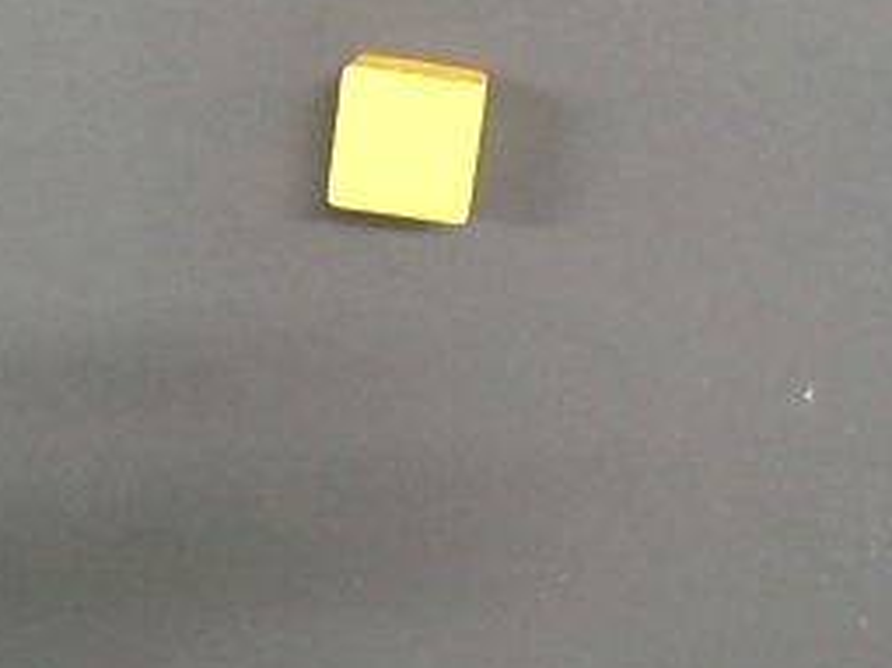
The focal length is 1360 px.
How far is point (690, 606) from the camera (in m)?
0.564
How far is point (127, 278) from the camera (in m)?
0.534
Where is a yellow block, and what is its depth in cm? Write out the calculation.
Position in the image: (404, 141)
Edges: (398, 214), (417, 62)
Size in pixels = √((417 − 398)² + (214 − 62)²) = 153 px
Actual size ≈ 5.4 cm
Distance = focal length × actual size / size in pixels = 1360 × 5.4 / 153 = 48.0 cm
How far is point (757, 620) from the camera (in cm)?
56.6
